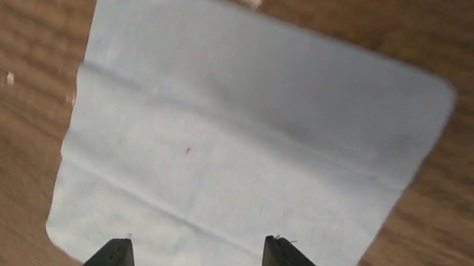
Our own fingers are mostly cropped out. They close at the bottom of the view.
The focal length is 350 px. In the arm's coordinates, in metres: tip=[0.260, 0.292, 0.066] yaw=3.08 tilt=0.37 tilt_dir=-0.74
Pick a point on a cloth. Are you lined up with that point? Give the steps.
Cloth: pixel (249, 151)
Going straight down, the gripper lands at: (234, 189)
Error right in the picture: about 0.006 m
Error up in the picture: about 0.017 m
Picture right, in the arm's axes = (cos(yaw), sin(yaw)) = (cos(3.08), sin(3.08)) = (-0.998, 0.062)
Picture up, in the arm's axes = (-sin(yaw), cos(yaw)) = (-0.062, -0.998)
Move = error right * picture right + error up * picture up = 0.006 * (-0.998, 0.062) + 0.017 * (-0.062, -0.998) = (-0.007, -0.017) m
Target = tip + move = (0.260, 0.292) + (-0.007, -0.017) = (0.253, 0.275) m
Distance to move = sqrt((-0.007)^2 + (-0.017)^2) = 0.018 m
Lined up (within 0.02 m)? 0.018 < 0.02, so yes
